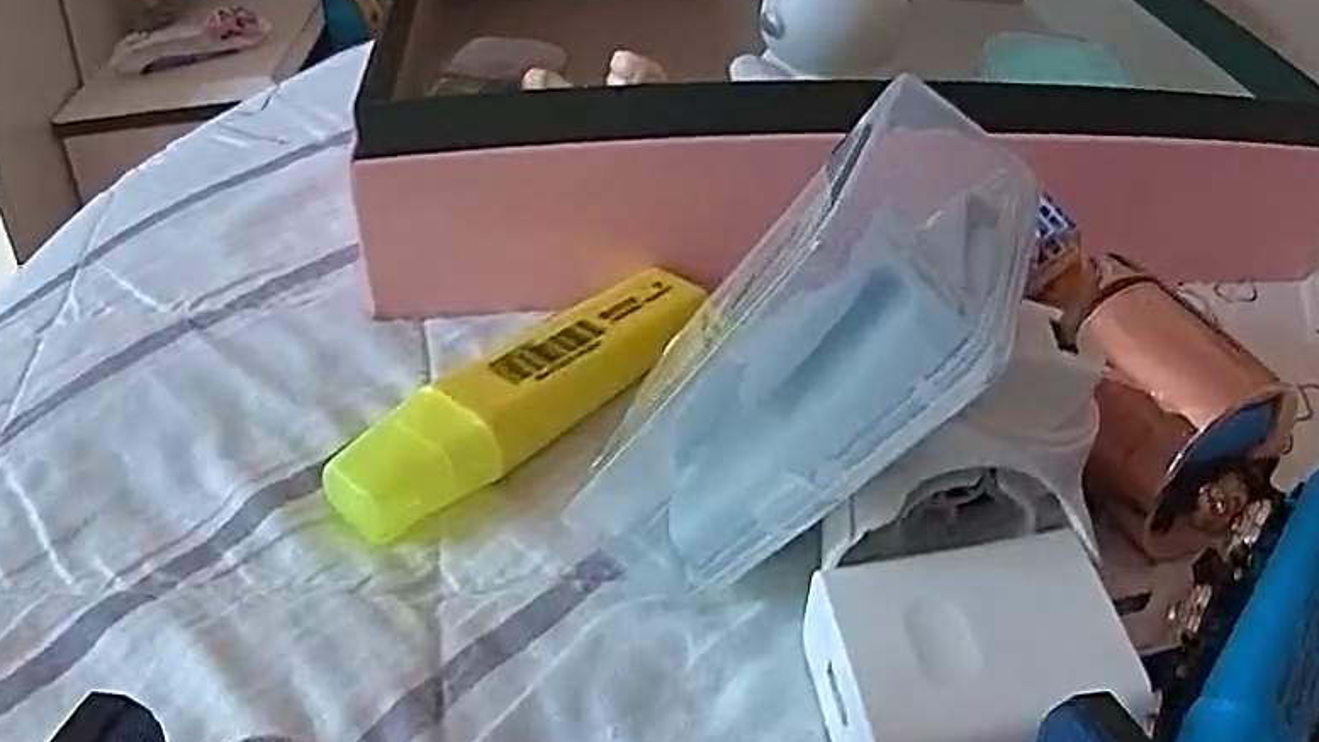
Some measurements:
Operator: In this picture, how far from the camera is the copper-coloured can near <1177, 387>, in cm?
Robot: About 18.3 cm.
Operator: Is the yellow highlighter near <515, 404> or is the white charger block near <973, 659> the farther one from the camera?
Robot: The yellow highlighter.
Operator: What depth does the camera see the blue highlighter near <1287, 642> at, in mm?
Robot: About 147 mm.
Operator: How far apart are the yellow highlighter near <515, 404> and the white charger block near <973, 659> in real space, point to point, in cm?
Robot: About 10.6 cm.
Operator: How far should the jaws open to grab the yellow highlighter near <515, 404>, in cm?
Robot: About 2.5 cm.
